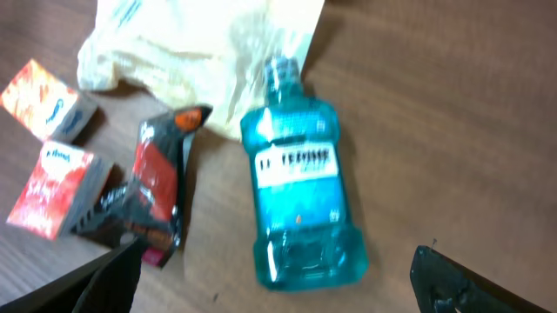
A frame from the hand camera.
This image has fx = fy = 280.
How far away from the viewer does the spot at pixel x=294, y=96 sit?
~21.8 cm

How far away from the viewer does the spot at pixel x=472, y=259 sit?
~20.3 cm

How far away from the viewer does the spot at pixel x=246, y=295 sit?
~21.4 cm

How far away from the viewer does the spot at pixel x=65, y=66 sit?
~29.5 cm

